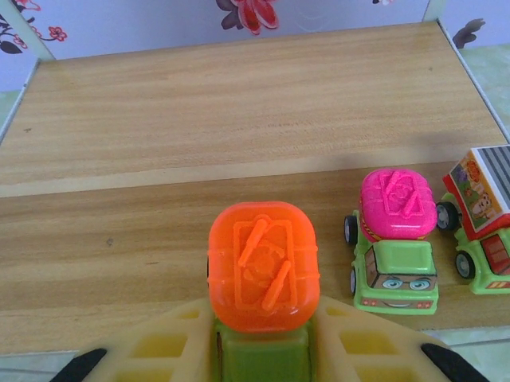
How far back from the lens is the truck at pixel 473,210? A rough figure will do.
12cm or so.

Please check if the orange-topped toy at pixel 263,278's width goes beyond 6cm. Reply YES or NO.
NO

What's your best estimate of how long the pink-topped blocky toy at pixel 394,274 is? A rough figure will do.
About 5cm, I think.

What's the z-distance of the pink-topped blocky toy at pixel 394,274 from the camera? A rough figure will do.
Maybe 11cm.

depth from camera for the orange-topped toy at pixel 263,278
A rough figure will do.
About 7cm.

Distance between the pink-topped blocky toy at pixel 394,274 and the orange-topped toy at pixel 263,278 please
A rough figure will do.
Somewhere around 6cm.

